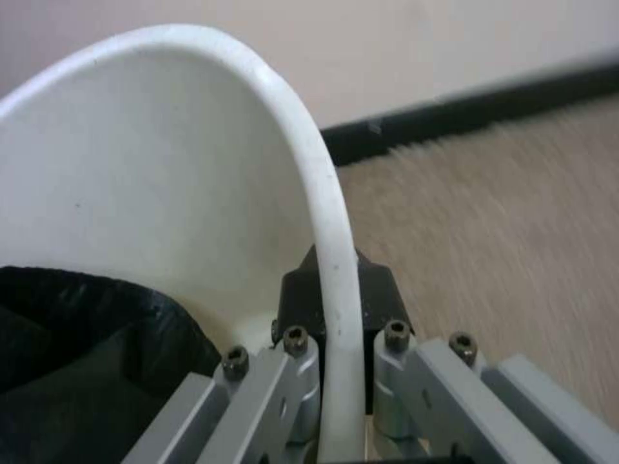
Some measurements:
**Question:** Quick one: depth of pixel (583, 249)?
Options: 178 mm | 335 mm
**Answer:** 335 mm

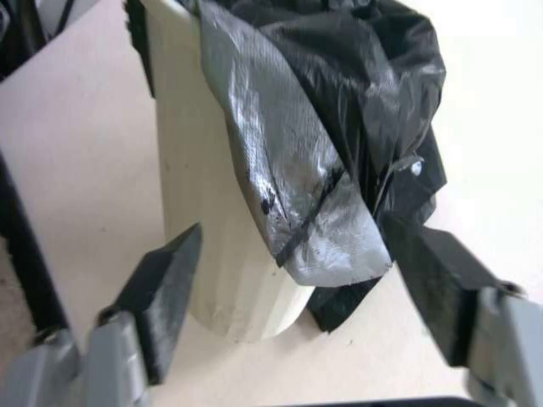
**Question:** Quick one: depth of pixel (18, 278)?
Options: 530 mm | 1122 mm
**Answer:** 530 mm

